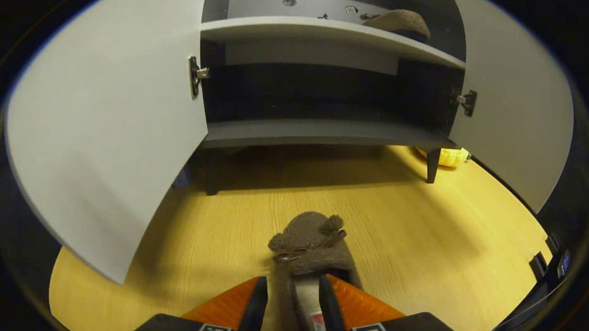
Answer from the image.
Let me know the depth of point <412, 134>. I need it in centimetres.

33.3 cm

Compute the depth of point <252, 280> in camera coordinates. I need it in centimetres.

12.7 cm

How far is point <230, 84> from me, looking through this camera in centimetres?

50.0 cm

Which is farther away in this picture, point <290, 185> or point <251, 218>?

point <290, 185>

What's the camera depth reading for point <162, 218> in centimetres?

29.7 cm

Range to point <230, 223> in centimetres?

29.9 cm

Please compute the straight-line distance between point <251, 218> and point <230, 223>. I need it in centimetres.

3.6 cm

